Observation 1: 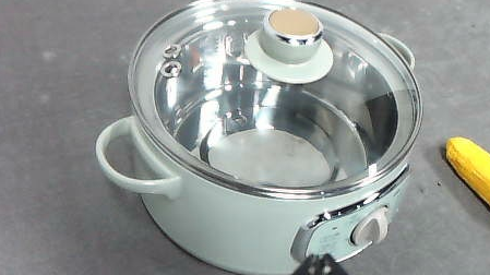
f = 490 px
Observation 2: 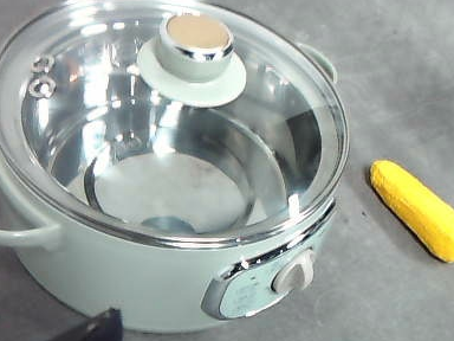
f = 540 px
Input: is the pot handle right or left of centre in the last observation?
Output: right
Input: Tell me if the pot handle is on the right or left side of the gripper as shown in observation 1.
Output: left
